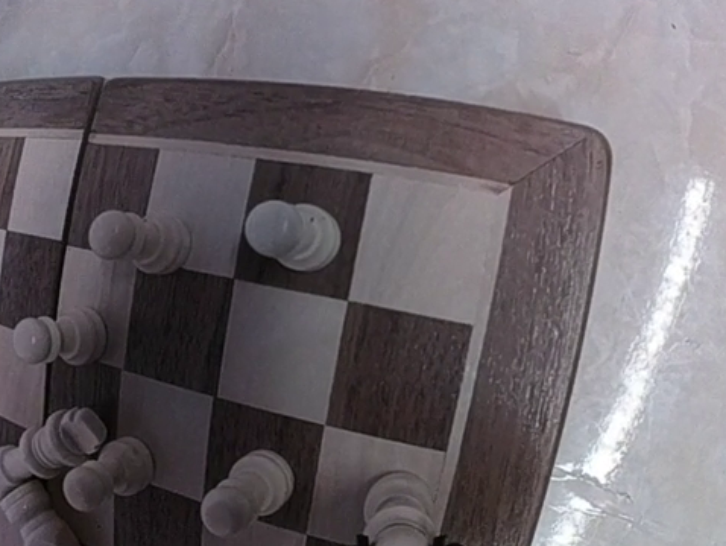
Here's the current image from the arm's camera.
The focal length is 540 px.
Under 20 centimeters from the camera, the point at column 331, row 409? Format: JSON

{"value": true}

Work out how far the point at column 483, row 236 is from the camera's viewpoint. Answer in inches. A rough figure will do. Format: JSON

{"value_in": 5}

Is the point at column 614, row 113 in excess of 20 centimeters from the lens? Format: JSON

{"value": false}

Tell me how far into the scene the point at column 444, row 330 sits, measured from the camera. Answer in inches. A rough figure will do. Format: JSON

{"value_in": 5}

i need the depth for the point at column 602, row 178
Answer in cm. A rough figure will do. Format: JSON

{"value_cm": 12}

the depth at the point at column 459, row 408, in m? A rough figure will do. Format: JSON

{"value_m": 0.12}

